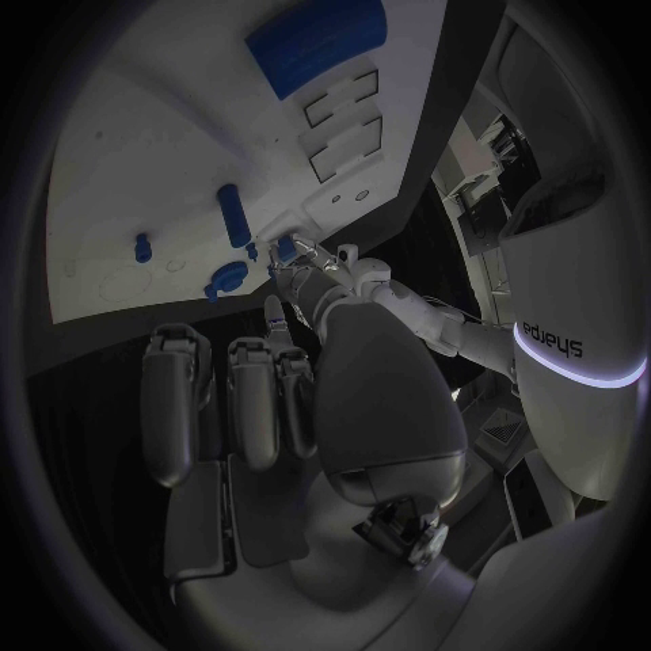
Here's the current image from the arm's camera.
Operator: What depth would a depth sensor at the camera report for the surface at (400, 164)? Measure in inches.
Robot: Maybe 8.8 in.
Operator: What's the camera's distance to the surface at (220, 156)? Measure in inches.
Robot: 3.5 in or so.
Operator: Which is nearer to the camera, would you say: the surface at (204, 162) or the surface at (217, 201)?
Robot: Closer: the surface at (204, 162)
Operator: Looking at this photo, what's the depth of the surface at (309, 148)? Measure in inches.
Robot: About 4.7 in.
